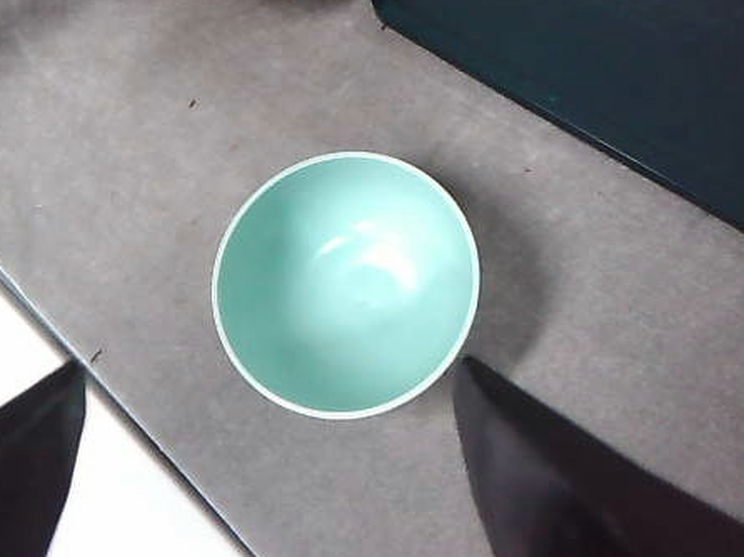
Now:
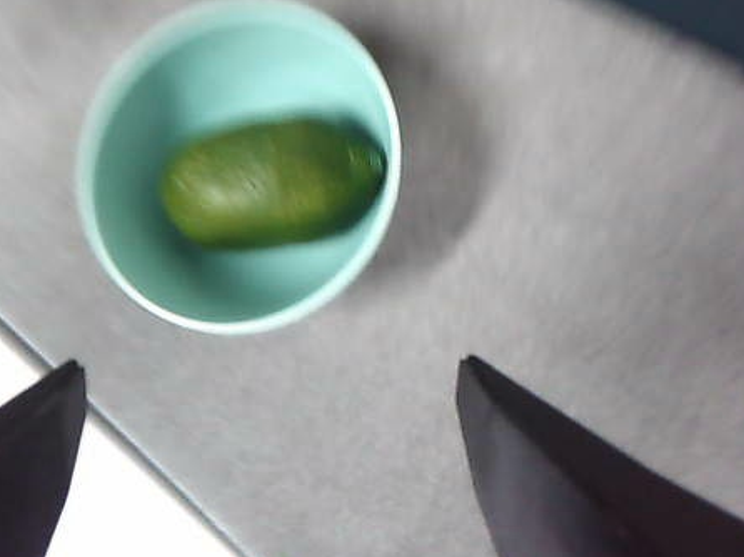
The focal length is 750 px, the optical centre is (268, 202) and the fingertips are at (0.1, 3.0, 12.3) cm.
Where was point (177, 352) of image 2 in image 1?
[267, 438]
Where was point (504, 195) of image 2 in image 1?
[558, 327]
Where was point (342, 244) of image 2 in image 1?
[423, 355]
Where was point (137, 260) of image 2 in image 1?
[250, 351]
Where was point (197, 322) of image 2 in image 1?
[292, 404]
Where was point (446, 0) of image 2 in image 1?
[512, 163]
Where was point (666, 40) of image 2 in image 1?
[694, 213]
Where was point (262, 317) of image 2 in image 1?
[349, 410]
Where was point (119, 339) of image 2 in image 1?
[216, 422]
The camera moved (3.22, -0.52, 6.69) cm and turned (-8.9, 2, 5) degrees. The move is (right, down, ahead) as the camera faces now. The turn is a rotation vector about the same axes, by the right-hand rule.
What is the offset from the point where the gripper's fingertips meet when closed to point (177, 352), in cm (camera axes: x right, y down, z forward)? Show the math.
Same point in image 1: (267, 438)
Lens distortion: small
Without the rotation = (267, 438) rotated by (8.9, -2, -5) degrees = (256, 315)
Shift in x = 256 - 177 = 79 px
Pixels from centre = 256 - 268 = -12 px
Depth = (focal length * move right - pixels from centre * move ahead) / shift = (750 * 3.22 - (-12) * 6.69) / 79 = (2415 - (-80.28)) / 79 = 2495.28 / 79 = 31.6 cm
Right of the camera = (x - centre x) * depth / focal length = (177 - 268) * 31.6 / 750 = -3.8 cm
Down from the camera = (y - centre y) * depth / focal length = (352 - 202) * 31.6 / 750 = 6.3 cm
From the fingertips = (right, down, depth) - fingertips = (-3.8, 6.3, 31.6) - (0.1, 3.0, 12.3) = (-3.9, 3.3, 19.3) cm
Is that point where the fingertips would close? no
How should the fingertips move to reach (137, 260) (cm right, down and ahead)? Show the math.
Same point in image 1: (250, 351)
Lens distortion: small
Without the rotation = (250, 351) rotated by (8.9, -2, -5) degrees = (232, 235)
Shift in x = 232 - 137 = 95 px
Pixels from centre = 232 - 268 = -36 px
Depth = (focal length * move right - pixels from centre * move ahead) / shift = (750 * 3.22 - (-36) * 6.69) / 95 = (2415 - (-240.84)) / 95 = 2655.84 / 95 = 28.0 cm
Right of the camera = (x - centre x) * depth / focal length = (137 - 268) * 28.0 / 750 = -4.9 cm
Down from the camera = (y - centre y) * depth / focal length = (260 - 202) * 28.0 / 750 = 2.2 cm
From the fingertips = (right, down, depth) - fingertips = (-4.9, 2.2, 28.0) - (0.1, 3.0, 12.3) = (-5.0, -0.8, 15.7) cm
Is that point where the fingertips would close? no
